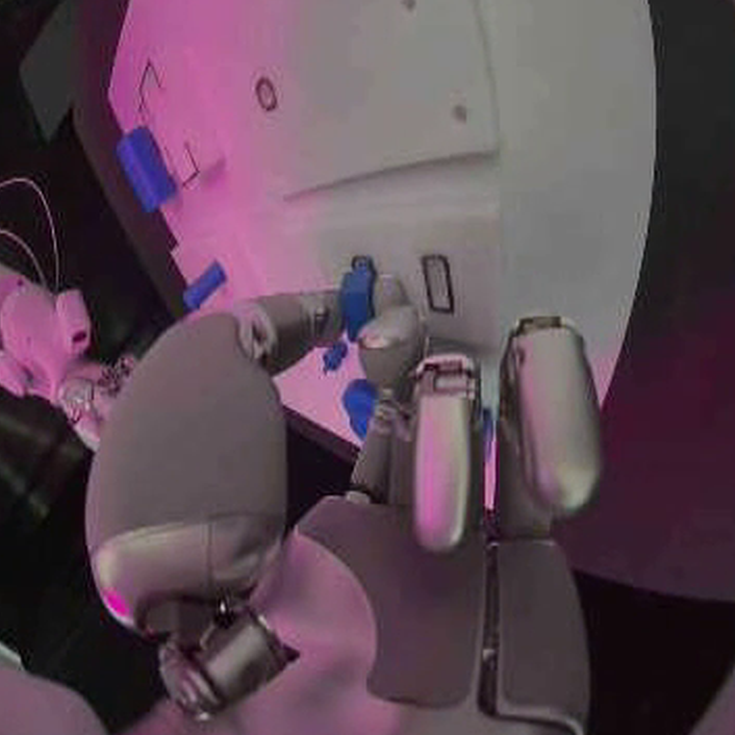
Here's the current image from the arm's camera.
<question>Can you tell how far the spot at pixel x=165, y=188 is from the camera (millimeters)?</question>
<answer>Roughly 187 millimeters</answer>
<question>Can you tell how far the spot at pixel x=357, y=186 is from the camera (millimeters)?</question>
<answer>Roughly 114 millimeters</answer>
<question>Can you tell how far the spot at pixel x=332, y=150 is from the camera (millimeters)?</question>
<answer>Roughly 103 millimeters</answer>
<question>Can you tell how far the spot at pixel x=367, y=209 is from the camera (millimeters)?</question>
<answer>Roughly 117 millimeters</answer>
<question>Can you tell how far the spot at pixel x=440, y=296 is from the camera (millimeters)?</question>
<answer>Roughly 123 millimeters</answer>
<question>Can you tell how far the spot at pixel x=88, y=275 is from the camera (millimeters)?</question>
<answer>Roughly 414 millimeters</answer>
